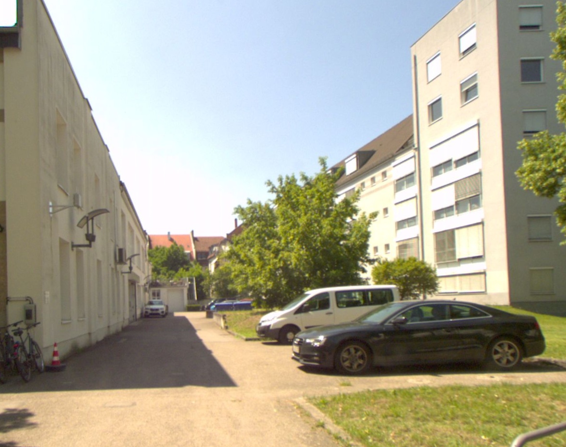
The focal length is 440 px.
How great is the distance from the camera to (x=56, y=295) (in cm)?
994

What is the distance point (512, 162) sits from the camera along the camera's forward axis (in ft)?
97.5

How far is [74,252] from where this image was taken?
40.2ft

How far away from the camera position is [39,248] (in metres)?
8.91

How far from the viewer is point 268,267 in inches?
861

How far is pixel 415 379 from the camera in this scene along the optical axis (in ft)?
28.1

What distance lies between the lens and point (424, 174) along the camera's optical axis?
36108 millimetres

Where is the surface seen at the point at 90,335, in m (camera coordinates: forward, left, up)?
(13.65, 6.63, -3.79)

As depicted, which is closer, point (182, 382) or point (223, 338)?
point (182, 382)

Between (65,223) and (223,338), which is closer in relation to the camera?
(65,223)

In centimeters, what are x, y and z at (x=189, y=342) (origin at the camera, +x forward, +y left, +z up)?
(1651, 375, -466)

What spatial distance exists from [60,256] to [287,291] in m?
13.4

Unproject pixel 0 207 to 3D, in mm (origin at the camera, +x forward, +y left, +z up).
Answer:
(8951, 6415, 436)

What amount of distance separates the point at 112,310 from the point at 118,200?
7.36m

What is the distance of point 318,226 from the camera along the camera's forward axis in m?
25.6

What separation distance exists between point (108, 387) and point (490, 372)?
6.99 m

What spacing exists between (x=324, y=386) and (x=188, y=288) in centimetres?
5862

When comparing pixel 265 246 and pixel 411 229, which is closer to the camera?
pixel 265 246

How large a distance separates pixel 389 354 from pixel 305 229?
14223 mm

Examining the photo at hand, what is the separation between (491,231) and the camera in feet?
98.2

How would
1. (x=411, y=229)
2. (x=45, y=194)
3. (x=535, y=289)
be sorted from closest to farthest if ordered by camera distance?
(x=45, y=194) < (x=535, y=289) < (x=411, y=229)

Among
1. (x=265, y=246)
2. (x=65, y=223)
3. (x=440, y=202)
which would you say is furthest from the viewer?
(x=440, y=202)

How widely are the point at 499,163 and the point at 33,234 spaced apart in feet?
90.3
